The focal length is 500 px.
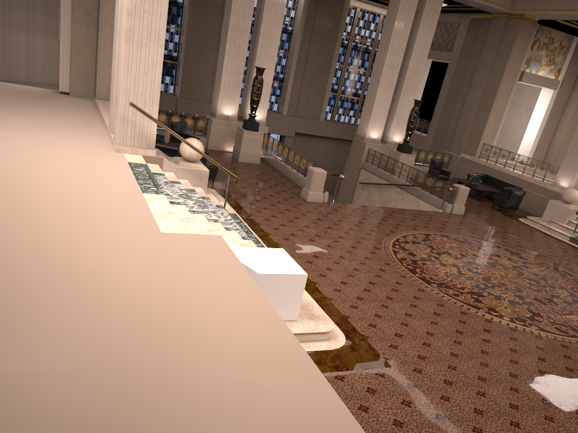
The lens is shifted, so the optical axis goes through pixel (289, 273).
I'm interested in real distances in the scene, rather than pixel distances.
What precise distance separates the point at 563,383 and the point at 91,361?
602cm

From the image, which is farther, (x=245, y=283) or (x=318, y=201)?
(x=318, y=201)

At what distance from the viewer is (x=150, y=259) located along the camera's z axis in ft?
17.4

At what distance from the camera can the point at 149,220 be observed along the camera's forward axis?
6380 mm

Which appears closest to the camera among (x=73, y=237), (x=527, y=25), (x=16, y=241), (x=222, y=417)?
(x=222, y=417)

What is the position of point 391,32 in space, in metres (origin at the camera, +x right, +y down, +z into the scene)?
(3.56, -8.38, 17.26)

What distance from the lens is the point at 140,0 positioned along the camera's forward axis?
840cm

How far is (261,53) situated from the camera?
1583 centimetres

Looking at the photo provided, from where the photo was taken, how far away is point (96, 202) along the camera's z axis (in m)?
6.59

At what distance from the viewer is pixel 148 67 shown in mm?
8896

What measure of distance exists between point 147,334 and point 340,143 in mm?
23699

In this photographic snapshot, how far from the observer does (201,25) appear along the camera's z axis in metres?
20.9

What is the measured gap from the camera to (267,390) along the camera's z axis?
12.0 ft

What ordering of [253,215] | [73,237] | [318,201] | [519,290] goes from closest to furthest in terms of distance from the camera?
[73,237] → [519,290] → [253,215] → [318,201]

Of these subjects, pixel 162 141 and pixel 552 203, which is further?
pixel 552 203

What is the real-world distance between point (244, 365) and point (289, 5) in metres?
22.7

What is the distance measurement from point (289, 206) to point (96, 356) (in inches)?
344

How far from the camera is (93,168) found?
803 centimetres

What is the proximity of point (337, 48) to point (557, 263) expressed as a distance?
637 inches

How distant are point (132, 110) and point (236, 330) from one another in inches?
251

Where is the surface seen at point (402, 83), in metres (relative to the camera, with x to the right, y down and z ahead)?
(4.19, -7.02, 18.31)

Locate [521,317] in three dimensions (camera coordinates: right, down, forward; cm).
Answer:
(399, 76, 851)

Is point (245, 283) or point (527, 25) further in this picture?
point (527, 25)
